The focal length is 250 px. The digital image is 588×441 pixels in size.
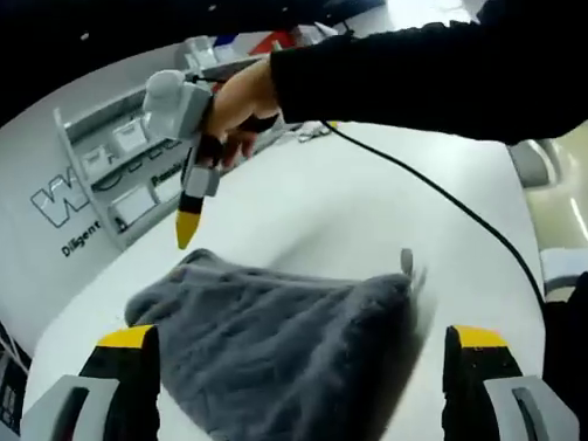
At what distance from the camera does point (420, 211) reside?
0.276m

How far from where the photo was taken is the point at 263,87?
0.217 m

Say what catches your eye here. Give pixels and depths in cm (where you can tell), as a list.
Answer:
- white table (318,222): 36.7 cm
- black cable (455,200)
- grey folded towel (277,357): 15.5 cm

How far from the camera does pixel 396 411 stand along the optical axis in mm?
108

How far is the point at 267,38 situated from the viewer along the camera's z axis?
3.791 m

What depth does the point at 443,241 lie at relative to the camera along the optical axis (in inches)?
8.44

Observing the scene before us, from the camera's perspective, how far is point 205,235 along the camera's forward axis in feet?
1.821

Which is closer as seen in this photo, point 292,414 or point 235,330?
point 292,414

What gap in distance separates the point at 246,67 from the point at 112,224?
8.781 ft

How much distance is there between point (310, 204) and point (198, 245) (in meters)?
0.267

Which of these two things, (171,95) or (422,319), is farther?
(171,95)

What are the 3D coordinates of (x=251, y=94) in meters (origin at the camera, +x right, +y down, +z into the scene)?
(-0.042, -0.126, 0.222)

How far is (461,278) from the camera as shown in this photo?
0.552 ft

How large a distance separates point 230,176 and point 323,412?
120.0 cm

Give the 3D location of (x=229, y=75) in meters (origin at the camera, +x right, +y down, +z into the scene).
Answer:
(-0.929, -2.076, 3.034)

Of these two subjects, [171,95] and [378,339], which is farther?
[171,95]

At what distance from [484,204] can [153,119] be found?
37.8cm

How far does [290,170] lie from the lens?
732 millimetres
